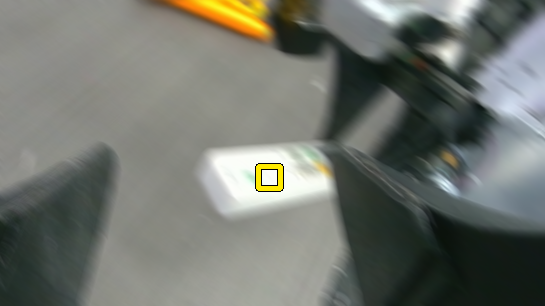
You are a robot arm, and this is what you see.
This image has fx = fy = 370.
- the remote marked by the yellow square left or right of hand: Right.
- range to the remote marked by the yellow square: 23 centimetres.
